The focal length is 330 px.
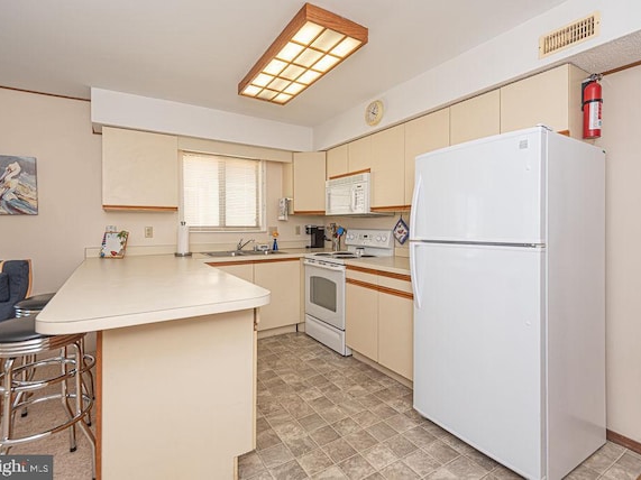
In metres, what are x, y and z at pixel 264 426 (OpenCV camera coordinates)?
(-0.34, 1.15, 2.03)

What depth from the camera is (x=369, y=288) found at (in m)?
2.78

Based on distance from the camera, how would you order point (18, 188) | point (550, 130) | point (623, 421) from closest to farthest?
point (550, 130)
point (623, 421)
point (18, 188)

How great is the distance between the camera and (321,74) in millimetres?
2371

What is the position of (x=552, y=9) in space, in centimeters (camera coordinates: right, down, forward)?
(126, -125, 173)

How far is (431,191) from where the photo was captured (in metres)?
1.95

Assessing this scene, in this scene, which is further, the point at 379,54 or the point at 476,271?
the point at 379,54

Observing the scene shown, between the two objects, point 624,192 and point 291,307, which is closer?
point 624,192

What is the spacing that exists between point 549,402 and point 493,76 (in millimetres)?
1864

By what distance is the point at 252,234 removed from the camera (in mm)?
4092

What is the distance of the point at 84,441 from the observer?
192 centimetres

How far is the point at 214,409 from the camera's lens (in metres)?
1.50

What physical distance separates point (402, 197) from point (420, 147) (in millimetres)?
439

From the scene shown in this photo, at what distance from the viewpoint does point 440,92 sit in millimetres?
2379

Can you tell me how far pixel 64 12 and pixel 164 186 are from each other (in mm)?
1536

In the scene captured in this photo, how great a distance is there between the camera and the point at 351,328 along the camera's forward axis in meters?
3.00

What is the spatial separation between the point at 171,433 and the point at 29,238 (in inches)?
105

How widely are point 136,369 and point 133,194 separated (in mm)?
2239

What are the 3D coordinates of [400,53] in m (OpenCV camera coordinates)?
(0.55, -1.29, 2.24)

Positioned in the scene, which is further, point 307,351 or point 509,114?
point 307,351

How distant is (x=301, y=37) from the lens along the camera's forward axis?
1941 mm

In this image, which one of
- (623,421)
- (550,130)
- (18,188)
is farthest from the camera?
(18,188)

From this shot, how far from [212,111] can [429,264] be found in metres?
2.74
